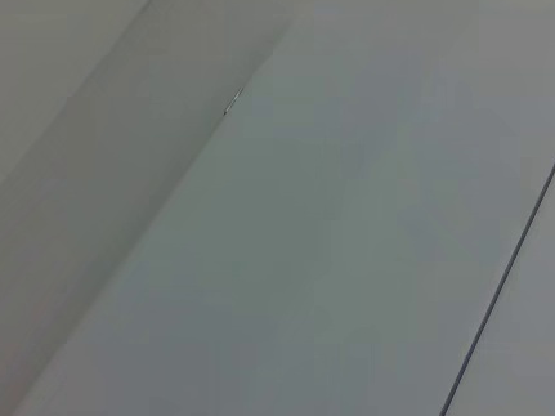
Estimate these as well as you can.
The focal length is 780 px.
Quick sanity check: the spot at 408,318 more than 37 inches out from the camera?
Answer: no
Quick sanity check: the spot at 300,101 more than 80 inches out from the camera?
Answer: no
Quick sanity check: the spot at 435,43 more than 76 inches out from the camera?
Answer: no
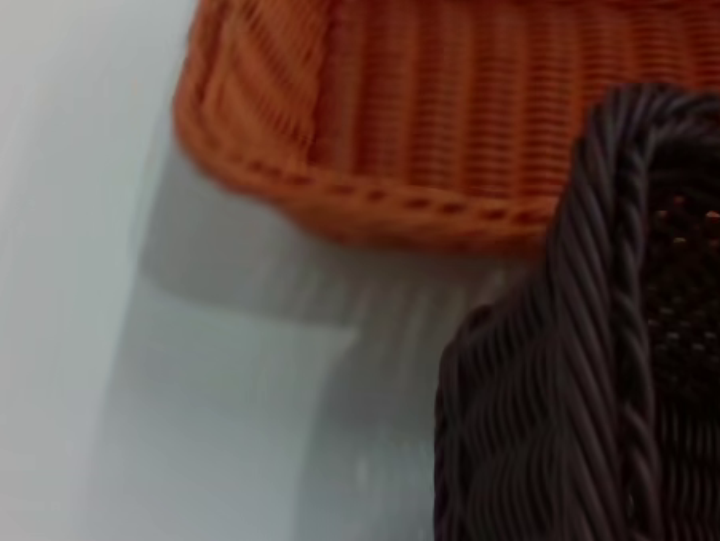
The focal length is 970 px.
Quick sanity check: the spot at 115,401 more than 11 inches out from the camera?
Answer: yes
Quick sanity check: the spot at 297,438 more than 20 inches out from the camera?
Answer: no
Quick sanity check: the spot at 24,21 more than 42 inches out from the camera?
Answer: no
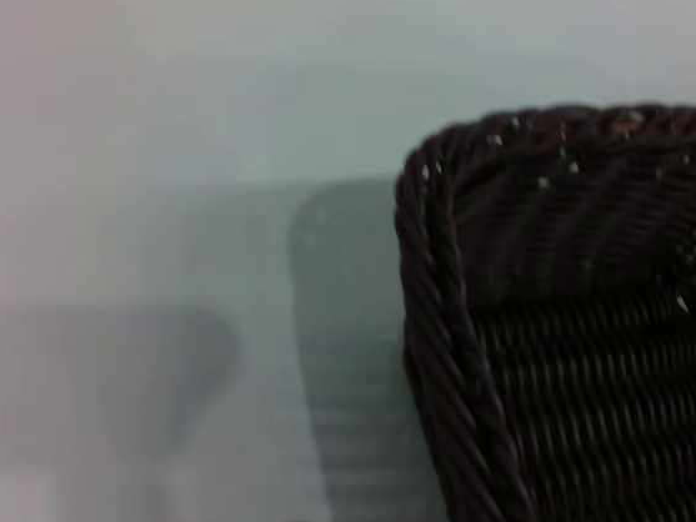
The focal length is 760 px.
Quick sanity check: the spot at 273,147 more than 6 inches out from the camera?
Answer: yes
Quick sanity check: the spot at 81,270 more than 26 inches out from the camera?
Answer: no
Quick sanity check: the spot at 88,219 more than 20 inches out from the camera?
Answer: no
